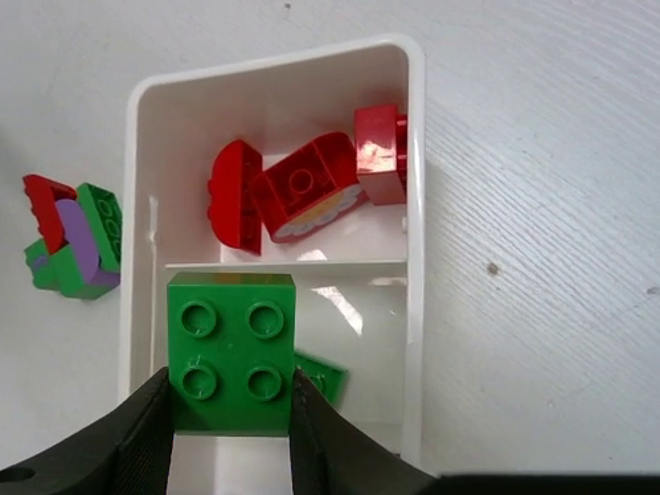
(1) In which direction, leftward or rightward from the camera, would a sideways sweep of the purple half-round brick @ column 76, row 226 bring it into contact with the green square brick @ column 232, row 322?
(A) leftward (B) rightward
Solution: B
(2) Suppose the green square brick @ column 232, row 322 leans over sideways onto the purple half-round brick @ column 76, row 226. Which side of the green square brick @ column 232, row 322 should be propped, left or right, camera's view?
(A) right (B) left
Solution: B
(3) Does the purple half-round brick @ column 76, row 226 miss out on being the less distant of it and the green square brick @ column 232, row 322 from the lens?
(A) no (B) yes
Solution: B
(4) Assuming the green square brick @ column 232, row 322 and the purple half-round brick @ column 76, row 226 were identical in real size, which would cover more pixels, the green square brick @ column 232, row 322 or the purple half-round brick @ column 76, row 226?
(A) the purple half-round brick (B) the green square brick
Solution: B
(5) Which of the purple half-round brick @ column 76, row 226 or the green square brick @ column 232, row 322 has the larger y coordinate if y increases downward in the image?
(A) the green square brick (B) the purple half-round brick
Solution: A
